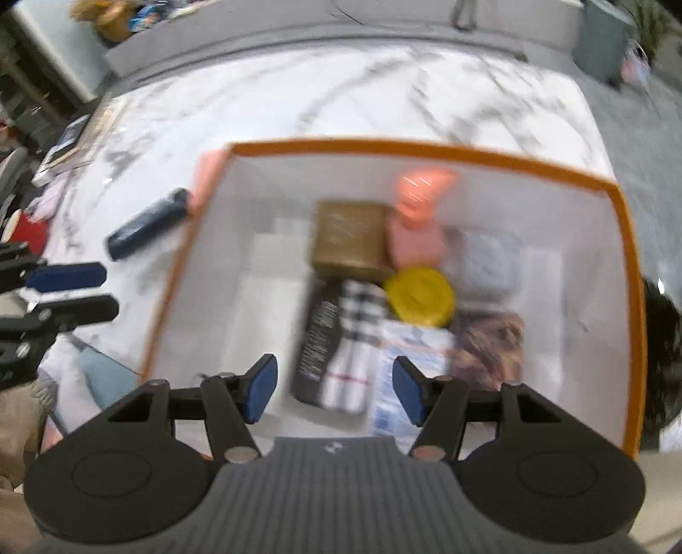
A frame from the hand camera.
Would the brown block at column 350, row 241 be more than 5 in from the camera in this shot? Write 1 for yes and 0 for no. 1
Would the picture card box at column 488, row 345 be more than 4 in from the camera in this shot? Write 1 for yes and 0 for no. 1
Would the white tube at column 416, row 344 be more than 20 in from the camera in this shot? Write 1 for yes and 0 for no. 0
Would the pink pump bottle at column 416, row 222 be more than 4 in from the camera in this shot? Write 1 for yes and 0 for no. 1
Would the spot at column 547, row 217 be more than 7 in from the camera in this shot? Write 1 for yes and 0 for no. 1
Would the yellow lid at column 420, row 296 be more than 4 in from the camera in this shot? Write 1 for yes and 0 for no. 1
